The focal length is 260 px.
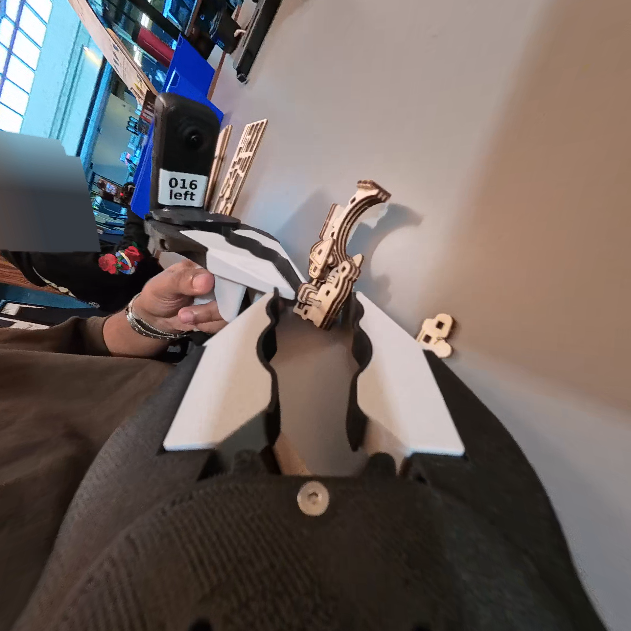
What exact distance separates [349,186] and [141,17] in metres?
6.736

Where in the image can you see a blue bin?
(184, 88)

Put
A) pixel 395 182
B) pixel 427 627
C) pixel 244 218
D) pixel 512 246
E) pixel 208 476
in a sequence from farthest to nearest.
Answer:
pixel 244 218, pixel 395 182, pixel 512 246, pixel 208 476, pixel 427 627

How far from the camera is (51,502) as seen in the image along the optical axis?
7.48 inches

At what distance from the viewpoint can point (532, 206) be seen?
4.02 inches

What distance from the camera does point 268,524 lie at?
46mm

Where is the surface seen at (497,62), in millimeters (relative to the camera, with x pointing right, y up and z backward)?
(87, 121, -127)

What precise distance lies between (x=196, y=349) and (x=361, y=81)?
0.797 ft

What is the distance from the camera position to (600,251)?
0.085m

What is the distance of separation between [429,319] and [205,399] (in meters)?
0.097

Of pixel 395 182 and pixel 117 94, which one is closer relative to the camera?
pixel 395 182

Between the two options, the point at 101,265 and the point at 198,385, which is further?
the point at 101,265

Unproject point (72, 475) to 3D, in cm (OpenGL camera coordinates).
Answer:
(-19.1, -12.6, -20.9)

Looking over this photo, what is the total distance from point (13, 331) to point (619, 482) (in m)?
0.507

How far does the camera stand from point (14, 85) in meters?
4.123

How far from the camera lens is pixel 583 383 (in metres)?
0.081

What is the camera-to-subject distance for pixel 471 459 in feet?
0.198

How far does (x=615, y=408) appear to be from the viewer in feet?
0.246
